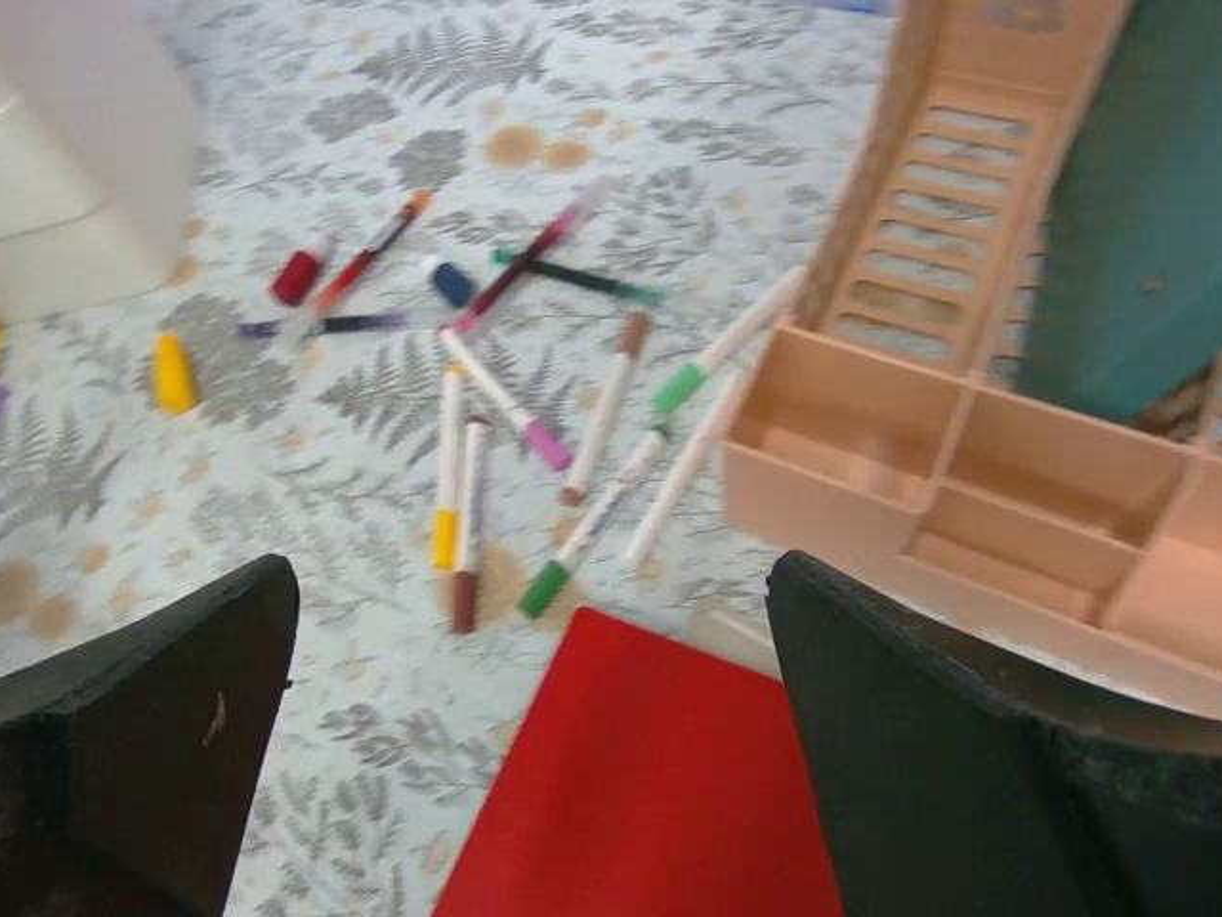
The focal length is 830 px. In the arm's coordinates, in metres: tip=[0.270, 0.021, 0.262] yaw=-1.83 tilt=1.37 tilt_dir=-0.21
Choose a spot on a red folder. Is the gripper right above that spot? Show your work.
Red folder: at (650, 820)
Spot straight below the gripper: (647, 763)
Offset right in the picture ≈ 0.000 m
Offset up in the picture ≈ -0.023 m
Picture right, in the arm's axes = (cos(yaw), sin(yaw)) = (cos(-1.83), sin(-1.83)) = (-0.256, -0.967)
Picture up, in the arm's axes = (-sin(yaw), cos(yaw)) = (0.967, -0.256)
Move = offset right × picture right + offset up × picture up = 0.000 × (-0.256, -0.967) + (-0.023) × (0.967, -0.256) = (-0.022, 0.006) m
Goal = tip + move = (0.270, 0.021) + (-0.022, 0.006) = (0.248, 0.027) m
Length of the move = √((-0.022)² + 0.006²) = 0.023 m
Lined up (within 0.02 m)? 0.023 ≥ 0.02, so no
